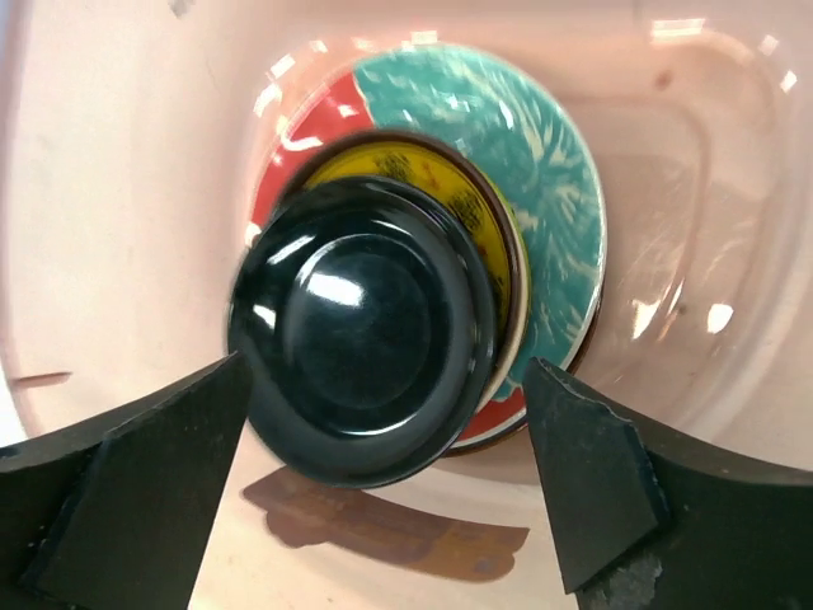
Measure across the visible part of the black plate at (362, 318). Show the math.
True size ≈ 14.1 cm
Edge pixels: (323, 185), (405, 477)
Apparent size = √((405 − 323)² + (477 − 185)²) = 303 px
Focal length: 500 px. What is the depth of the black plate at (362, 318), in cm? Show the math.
Depth = focal length × true size ÷ apparent size = 500 × 14.1 ÷ 303 = 23.3 cm
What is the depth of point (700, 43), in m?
0.248
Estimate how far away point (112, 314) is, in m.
0.474
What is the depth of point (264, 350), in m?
0.254
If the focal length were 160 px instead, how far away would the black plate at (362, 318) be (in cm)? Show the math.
Depth = focal length × true size ÷ apparent size = 160 × 14.1 ÷ 303 = 7.4 cm
